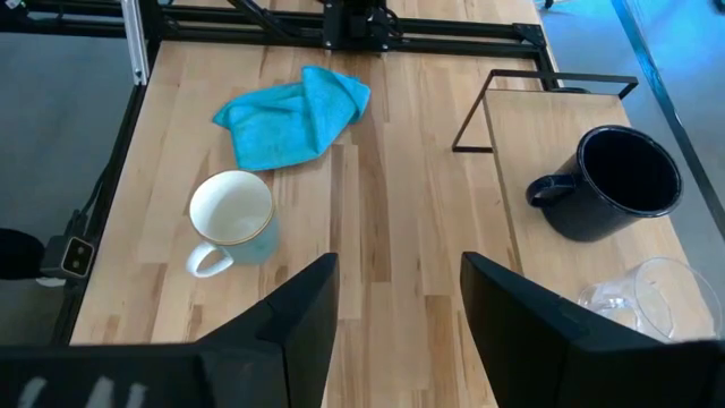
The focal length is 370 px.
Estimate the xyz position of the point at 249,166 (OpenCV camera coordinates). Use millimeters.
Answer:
(-184, -59, 563)

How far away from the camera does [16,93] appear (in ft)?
5.29

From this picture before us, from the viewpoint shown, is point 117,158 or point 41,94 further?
point 41,94

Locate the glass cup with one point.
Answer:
(663,300)

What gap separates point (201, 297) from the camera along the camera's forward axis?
488mm

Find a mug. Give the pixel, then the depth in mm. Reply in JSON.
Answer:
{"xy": [617, 185], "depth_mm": 397}

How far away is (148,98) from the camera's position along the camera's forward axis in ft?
2.05

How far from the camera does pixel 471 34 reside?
764 millimetres

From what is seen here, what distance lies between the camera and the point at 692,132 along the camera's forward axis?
1.95 m

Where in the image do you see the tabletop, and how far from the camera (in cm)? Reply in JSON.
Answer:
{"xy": [397, 204], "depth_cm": 57.9}

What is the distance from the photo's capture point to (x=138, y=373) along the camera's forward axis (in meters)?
0.04

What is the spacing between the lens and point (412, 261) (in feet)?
1.77

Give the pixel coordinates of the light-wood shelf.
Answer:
(538, 170)

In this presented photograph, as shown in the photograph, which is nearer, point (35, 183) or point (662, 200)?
point (662, 200)

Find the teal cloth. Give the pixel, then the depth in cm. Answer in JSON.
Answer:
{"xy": [289, 115], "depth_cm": 60.8}

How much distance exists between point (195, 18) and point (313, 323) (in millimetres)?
806

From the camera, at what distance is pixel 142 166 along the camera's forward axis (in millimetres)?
565

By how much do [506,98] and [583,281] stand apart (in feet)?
0.84

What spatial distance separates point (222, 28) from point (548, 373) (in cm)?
79.8

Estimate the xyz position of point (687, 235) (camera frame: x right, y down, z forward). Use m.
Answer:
(1.431, 0.140, 1.637)

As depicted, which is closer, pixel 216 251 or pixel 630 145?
pixel 630 145

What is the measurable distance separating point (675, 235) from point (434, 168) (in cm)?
33.0
